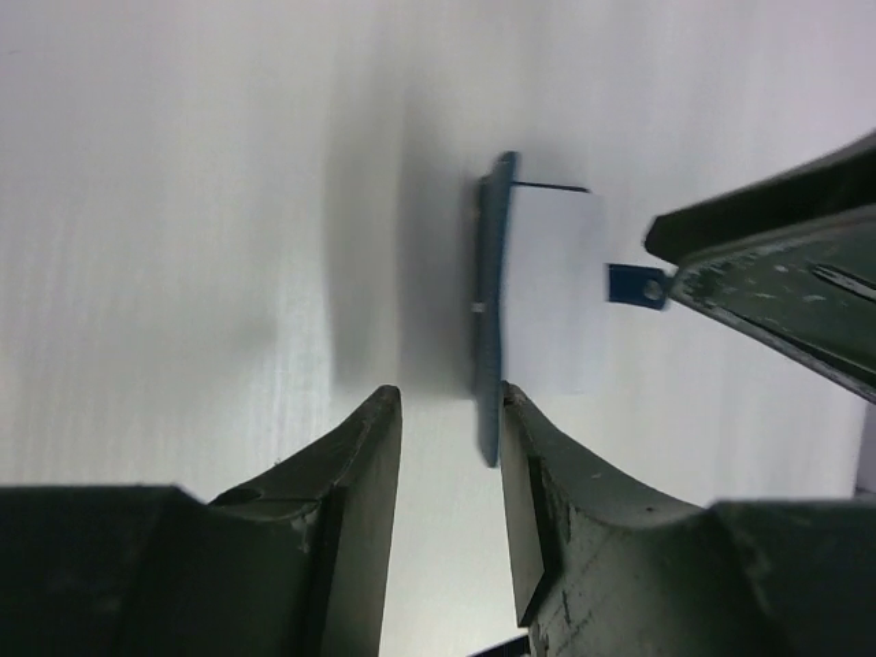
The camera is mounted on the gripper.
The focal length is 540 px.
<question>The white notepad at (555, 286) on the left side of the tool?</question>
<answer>no</answer>
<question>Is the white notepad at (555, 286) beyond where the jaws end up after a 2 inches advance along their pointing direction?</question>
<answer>yes</answer>
